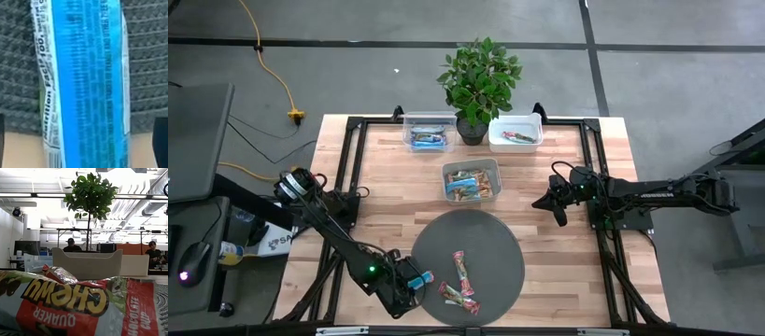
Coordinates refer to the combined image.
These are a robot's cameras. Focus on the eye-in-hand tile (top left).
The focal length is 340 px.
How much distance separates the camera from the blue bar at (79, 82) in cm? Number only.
11.7

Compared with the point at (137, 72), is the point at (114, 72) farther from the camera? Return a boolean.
false

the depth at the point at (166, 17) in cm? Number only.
14.6

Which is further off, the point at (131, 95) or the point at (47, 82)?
point at (131, 95)

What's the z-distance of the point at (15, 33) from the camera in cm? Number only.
12.9

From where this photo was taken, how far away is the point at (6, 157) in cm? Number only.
13.5

